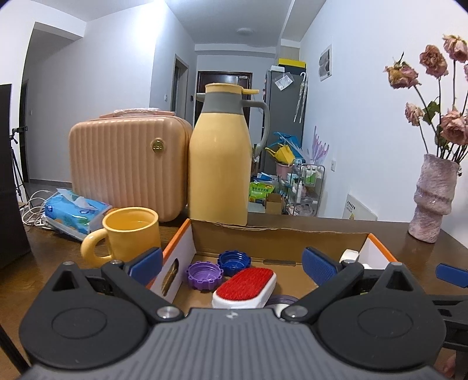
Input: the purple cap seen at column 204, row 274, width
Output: 0.053 meters.
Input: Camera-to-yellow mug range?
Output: 0.292 meters.
